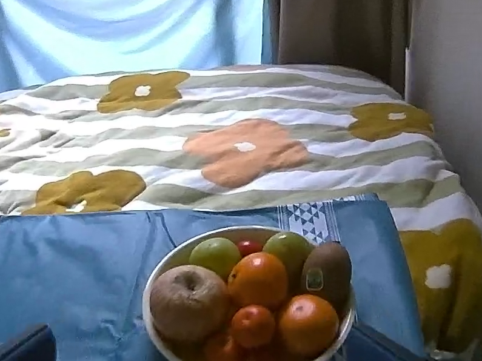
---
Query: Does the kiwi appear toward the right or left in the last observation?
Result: Right.
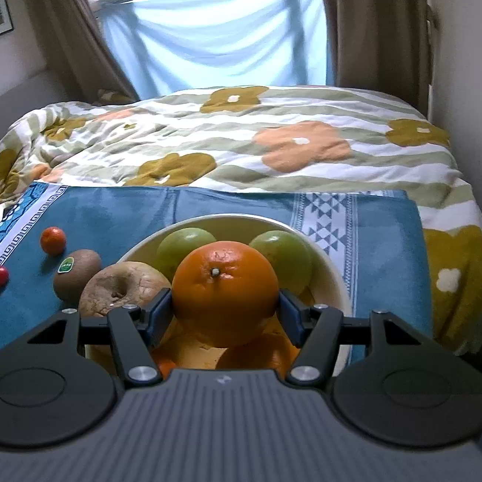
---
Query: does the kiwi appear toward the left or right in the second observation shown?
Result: Left.
